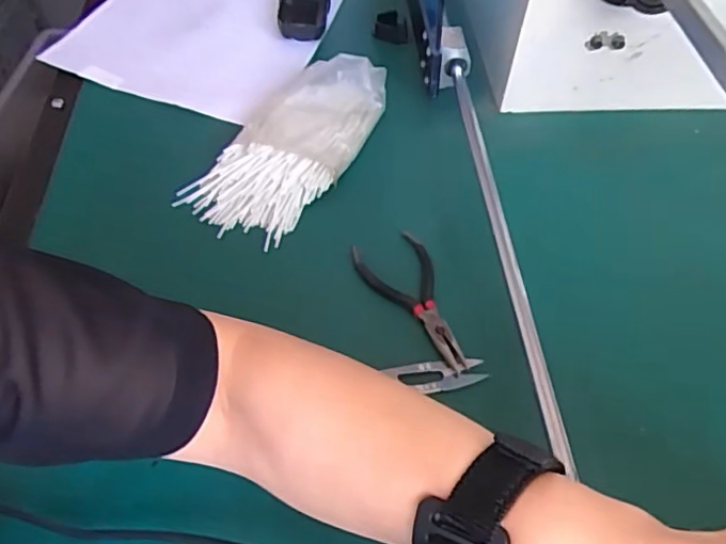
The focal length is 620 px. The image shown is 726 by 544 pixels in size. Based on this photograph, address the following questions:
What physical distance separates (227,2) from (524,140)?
0.39m

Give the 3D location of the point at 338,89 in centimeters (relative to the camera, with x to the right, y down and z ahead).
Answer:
(-2.3, -17.3, 58.9)

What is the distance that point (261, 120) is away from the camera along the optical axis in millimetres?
554

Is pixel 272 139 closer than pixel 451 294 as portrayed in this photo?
No

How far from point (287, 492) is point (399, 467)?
65mm

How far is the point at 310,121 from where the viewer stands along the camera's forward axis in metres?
0.54

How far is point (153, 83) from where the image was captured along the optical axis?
0.62 m

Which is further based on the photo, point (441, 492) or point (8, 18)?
point (8, 18)

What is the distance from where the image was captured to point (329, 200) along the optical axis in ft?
1.74

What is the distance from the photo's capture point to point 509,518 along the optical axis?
0.707 ft

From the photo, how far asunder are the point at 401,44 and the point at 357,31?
0.176 feet

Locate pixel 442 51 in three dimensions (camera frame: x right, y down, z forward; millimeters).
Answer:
(74, -205, 578)

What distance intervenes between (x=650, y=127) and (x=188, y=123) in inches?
18.10

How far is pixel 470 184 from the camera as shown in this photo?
0.56 meters

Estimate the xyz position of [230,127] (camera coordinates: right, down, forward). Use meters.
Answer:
(-0.127, -0.138, 0.592)

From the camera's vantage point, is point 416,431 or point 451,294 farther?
point 451,294

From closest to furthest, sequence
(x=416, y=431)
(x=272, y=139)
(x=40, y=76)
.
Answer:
(x=416, y=431), (x=272, y=139), (x=40, y=76)

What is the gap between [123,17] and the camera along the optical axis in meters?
0.70

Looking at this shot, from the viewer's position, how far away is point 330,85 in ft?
1.94

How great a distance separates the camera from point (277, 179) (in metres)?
0.52

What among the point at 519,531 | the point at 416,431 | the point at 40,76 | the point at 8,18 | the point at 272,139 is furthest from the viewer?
the point at 8,18

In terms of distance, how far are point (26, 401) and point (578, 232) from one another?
1.752ft

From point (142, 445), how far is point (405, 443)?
12.7cm
